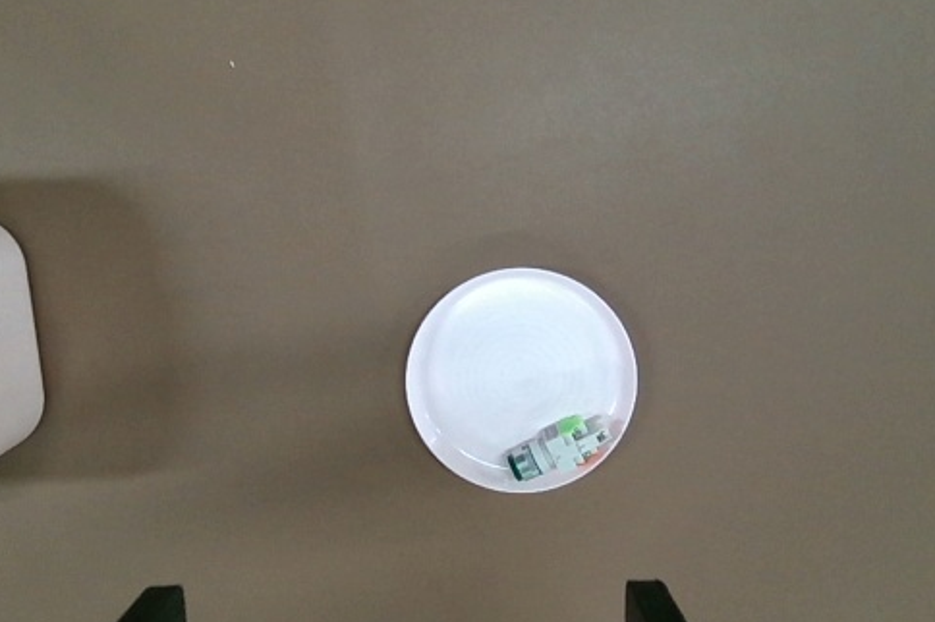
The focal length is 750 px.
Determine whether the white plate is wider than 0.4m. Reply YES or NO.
NO
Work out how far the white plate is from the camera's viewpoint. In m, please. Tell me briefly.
I'd say 0.606m.
